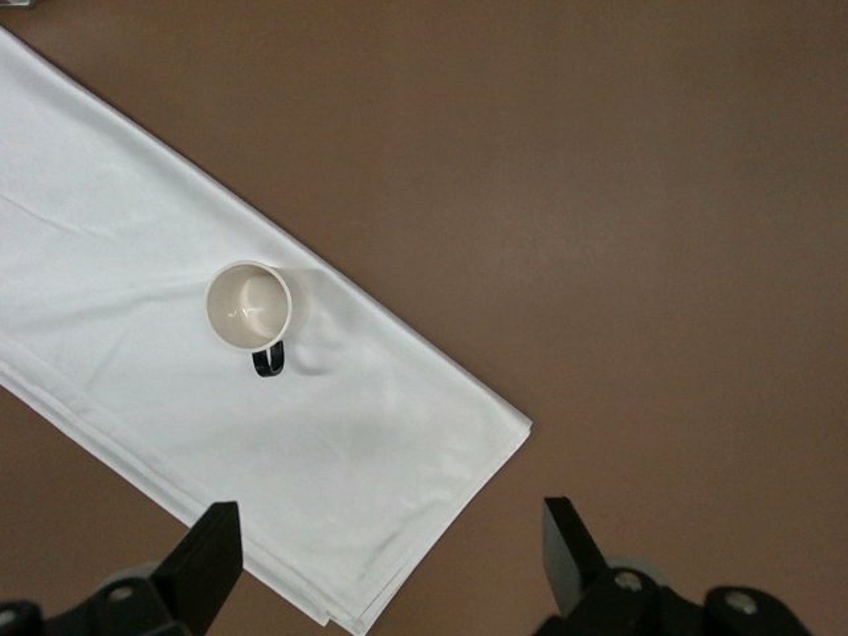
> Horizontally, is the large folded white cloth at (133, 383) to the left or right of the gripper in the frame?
left
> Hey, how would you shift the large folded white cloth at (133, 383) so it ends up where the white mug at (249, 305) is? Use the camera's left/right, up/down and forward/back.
0.124 m right / 0.077 m up / 0.022 m back
